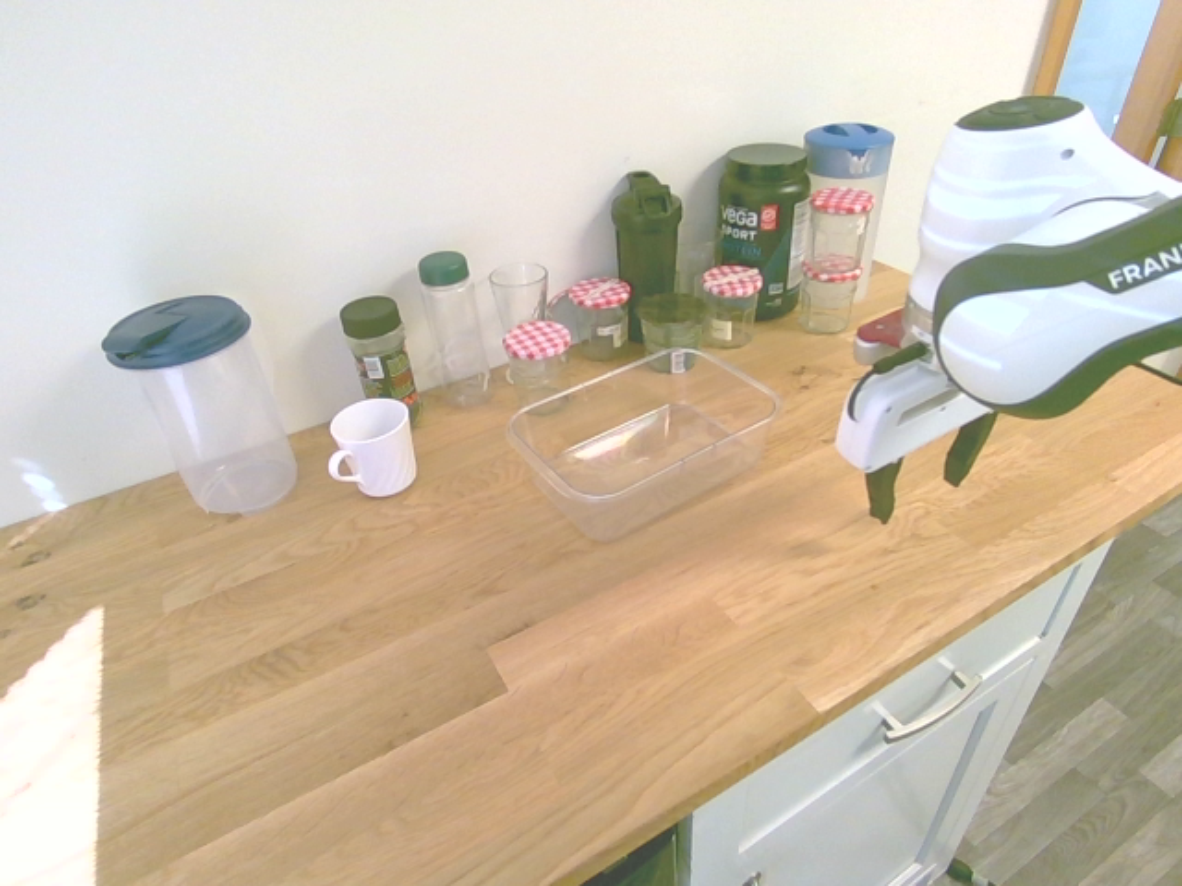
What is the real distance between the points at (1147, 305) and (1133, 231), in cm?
3.5
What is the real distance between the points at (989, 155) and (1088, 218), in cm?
7.2
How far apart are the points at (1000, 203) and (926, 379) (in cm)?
13.7
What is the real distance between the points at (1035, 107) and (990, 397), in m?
0.19
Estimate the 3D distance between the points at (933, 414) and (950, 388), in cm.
2.3
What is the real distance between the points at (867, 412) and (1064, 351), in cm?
18.1
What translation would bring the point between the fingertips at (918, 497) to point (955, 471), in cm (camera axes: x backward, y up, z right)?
0.0, 2.4, 3.4
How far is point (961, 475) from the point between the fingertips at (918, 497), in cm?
4.3
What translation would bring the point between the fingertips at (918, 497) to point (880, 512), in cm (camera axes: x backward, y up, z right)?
2.1, -1.2, -4.4
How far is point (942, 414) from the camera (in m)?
0.58
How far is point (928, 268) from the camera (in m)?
0.51
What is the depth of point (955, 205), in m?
0.47
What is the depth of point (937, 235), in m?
0.49
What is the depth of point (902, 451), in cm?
58.3
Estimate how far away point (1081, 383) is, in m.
0.38
